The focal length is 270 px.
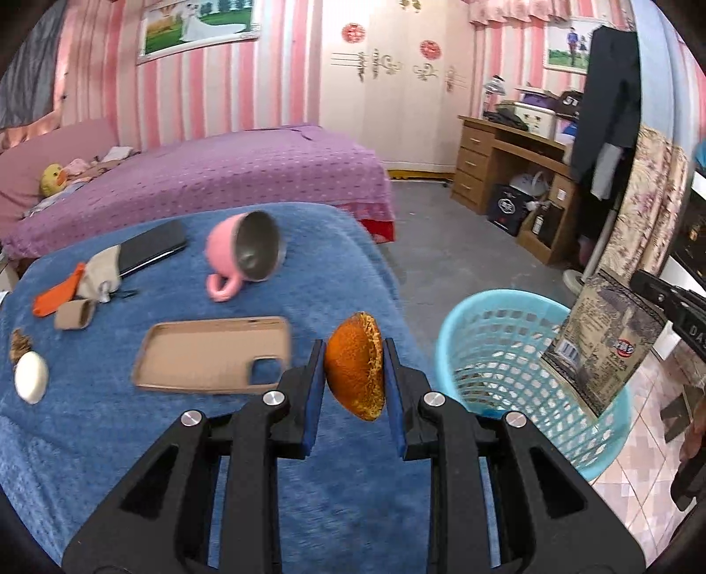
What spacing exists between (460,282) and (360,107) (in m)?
1.780

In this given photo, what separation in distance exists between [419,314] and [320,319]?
0.821 m

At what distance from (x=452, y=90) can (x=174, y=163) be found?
99.13 inches

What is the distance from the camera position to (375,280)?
0.320 meters

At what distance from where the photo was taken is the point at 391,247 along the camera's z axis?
1420 millimetres

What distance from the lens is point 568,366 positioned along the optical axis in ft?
0.631

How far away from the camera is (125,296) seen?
10.14 inches

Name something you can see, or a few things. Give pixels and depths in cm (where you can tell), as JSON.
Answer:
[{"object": "tan phone case", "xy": [216, 353], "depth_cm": 21.1}, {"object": "purple bed", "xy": [212, 176], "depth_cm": 83.9}, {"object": "blue-covered table", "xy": [110, 441]}, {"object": "small cardboard tube", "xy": [74, 315]}, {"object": "wrapper", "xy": [605, 345]}, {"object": "cloth pouch", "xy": [101, 273]}]

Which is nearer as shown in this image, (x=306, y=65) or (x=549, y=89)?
(x=549, y=89)

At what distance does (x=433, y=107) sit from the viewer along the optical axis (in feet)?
7.129

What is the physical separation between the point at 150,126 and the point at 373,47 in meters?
2.332

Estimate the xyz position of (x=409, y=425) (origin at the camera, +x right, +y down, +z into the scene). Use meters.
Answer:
(0.016, 0.041, 0.068)

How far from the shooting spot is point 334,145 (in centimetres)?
109.8

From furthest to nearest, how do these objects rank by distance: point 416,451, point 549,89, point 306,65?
point 306,65
point 549,89
point 416,451

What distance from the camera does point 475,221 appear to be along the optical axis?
1802 millimetres

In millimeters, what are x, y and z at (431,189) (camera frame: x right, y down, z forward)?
(729, -847, 2347)

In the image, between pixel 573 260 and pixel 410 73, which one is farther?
pixel 410 73

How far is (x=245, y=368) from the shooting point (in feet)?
0.663
